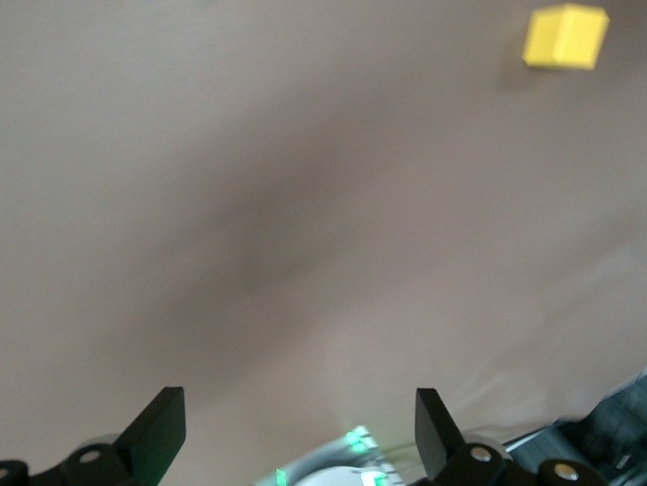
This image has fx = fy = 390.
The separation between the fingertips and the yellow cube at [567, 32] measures forty-three centimetres.
